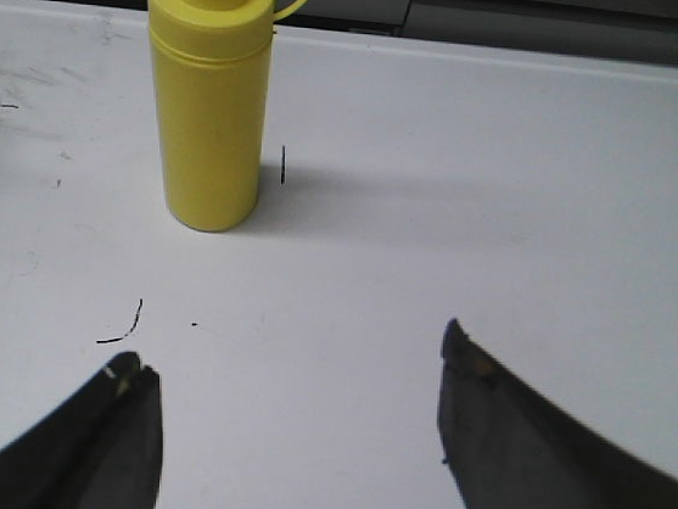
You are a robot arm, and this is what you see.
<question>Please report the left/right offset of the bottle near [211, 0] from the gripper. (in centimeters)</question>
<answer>Something like 3.7 cm to the left.</answer>
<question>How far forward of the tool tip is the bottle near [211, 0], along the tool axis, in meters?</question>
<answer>0.190 m forward.</answer>
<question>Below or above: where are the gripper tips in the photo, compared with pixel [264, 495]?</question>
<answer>In the photo, the gripper tips are above pixel [264, 495].</answer>
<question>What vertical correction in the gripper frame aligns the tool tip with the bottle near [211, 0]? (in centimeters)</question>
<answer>It's 7.1 cm up.</answer>
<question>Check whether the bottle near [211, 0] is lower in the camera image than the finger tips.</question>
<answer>No.</answer>
